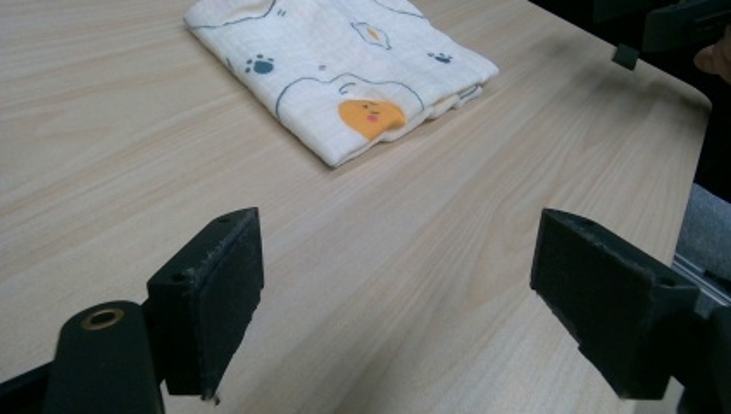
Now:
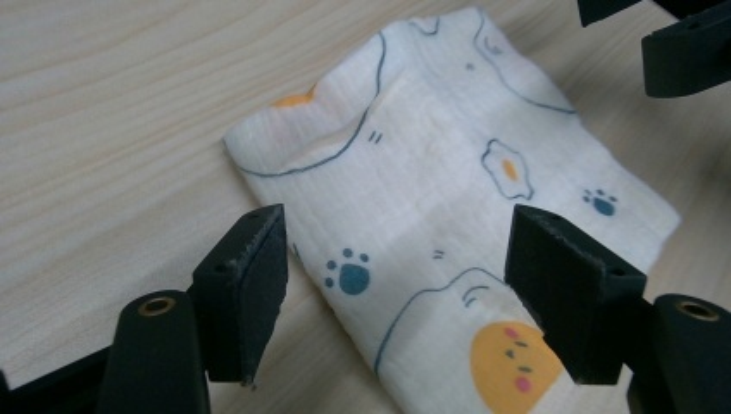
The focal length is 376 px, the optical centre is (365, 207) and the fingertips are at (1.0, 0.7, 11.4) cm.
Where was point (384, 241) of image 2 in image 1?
[285, 55]
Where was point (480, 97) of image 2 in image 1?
[355, 4]
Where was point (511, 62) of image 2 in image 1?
out of view
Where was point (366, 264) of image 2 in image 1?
[271, 62]
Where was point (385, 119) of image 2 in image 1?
[287, 3]
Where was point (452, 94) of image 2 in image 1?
out of view
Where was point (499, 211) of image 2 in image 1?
[362, 46]
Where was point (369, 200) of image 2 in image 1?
[277, 40]
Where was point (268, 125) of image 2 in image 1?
[211, 1]
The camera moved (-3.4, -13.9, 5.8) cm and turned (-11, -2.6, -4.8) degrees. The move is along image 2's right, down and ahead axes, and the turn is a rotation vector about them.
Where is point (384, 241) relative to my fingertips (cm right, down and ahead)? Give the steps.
Match in image 1: (285, 55)
Lens distortion: small
Without the rotation = (285, 55) rotated by (11, 2.6, 4.8) degrees = (313, -42)
Disparity in y = -42 − 241 = -283 px
Pixels from centre = -42 − 207 = -249 px
Depth = (focal length × move down − pixels from centre × move ahead) / disparity = (376 × (-13.9) − (-249) × 5.8) / (-283) = (-5226.4 − (-1444.2)) / (-283) = -3782.2 / (-283) = 13.4 cm
Right of the camera = (x − centre x) × depth / focal length = (384 − 365) × 13.4 / 376 = 0.7 cm
Down from the camera = (y − centre y) × depth / focal length = (241 − 207) × 13.4 / 376 = 1.2 cm
From the fingertips = (right, down, depth) − fingertips = (0.7, 1.2, 13.4) − (1.0, 0.7, 11.4) = (-0.3, 0.5, 2.0) cm
Between the fingers? no
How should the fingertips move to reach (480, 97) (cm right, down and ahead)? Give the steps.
Match in image 1: (355, 4)
Lens distortion: small
Without the rotation = (355, 4) rotated by (11, 2.6, 4.8) degrees = (395, -101)
Disparity in y = -101 − 97 = -198 px
Pixels from centre = -101 − 207 = -308 px
Depth = (focal length × move down − pixels from centre × move ahead) / disparity = (376 × (-13.9) − (-308) × 5.8) / (-198) = (-5226.4 − (-1786.4)) / (-198) = -3440 / (-198) = 17.4 cm
Right of the camera = (x − centre x) × depth / focal length = (480 − 365) × 17.4 / 376 = 5.3 cm
Down from the camera = (y − centre y) × depth / focal length = (97 − 207) × 17.4 / 376 = -5.1 cm
From the fingertips = (right, down, depth) − fingertips = (5.3, -5.1, 17.4) − (1.0, 0.7, 11.4) = (4.3, -5.8, 6.0) cm
Between the fingers? no
